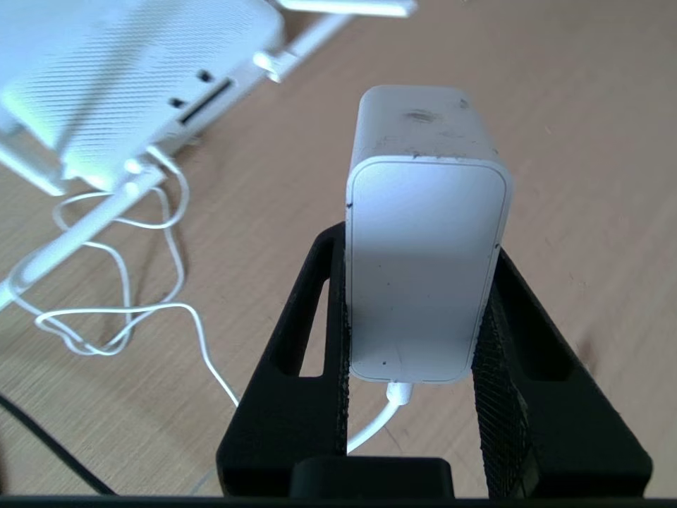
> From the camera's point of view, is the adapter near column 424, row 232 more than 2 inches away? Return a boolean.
True
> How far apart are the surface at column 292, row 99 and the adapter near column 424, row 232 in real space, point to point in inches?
The segment joining the surface at column 292, row 99 and the adapter near column 424, row 232 has a length of 12.6 inches.
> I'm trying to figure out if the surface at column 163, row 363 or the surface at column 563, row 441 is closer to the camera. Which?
Of the surface at column 163, row 363 and the surface at column 563, row 441, nearest the camera position is the surface at column 563, row 441.
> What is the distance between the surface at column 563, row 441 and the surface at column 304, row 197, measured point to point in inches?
Measured in 3D, the distance from the surface at column 563, row 441 to the surface at column 304, row 197 is 11.9 inches.
